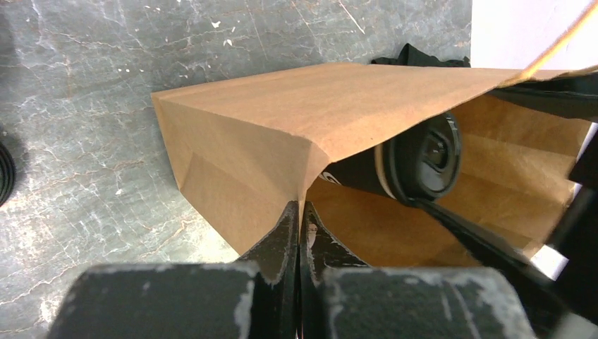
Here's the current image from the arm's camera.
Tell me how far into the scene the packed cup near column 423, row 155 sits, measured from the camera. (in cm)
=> 22.0 centimeters
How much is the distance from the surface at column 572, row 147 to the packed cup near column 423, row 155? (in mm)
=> 131 millimeters
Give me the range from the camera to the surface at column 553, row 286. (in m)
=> 0.148 meters
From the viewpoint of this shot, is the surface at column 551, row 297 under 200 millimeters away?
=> yep
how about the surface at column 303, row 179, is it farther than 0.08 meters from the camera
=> yep
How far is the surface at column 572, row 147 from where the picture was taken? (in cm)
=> 24.2 centimeters
